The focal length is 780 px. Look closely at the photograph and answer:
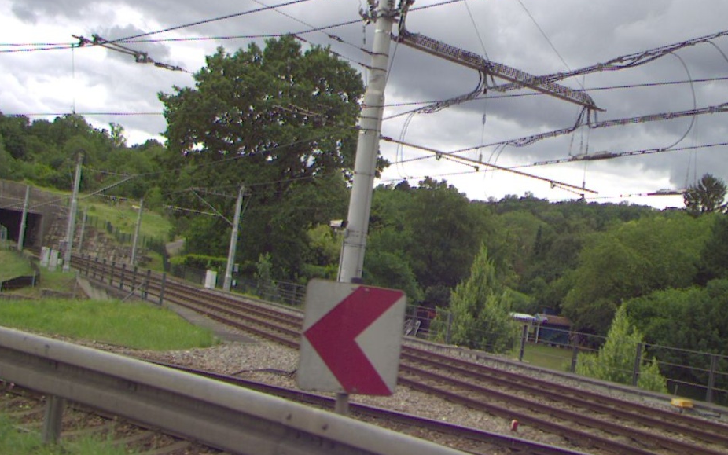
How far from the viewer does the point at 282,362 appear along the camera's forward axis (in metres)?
17.0

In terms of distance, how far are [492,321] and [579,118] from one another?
24.4 meters

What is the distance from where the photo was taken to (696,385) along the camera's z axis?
5314 centimetres

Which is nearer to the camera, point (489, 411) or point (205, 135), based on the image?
point (489, 411)

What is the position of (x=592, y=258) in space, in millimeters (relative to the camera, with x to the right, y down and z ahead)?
(18651, 2458, 61700)

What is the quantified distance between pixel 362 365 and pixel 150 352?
13.9m

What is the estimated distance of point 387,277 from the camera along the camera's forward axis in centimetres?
6449

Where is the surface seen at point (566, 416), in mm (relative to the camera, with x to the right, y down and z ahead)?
(3733, 3364, 13875)

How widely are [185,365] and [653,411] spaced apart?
32.1 feet

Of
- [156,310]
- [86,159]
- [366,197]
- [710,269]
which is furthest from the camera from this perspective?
[710,269]

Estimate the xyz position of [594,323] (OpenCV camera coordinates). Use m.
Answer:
(20.25, 8.07, 66.07)

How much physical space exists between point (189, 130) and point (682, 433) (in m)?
52.2

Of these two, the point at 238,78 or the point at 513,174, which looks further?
the point at 238,78

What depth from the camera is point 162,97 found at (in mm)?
60816

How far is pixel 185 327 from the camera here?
69.5 feet

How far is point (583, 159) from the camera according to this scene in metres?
13.7

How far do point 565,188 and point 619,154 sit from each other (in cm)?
483

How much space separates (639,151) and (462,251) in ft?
178

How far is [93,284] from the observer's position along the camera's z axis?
37.9 metres

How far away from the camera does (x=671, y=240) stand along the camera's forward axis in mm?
63838

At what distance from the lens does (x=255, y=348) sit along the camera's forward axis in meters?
19.3

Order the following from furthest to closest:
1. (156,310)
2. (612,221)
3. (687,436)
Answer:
1. (612,221)
2. (156,310)
3. (687,436)
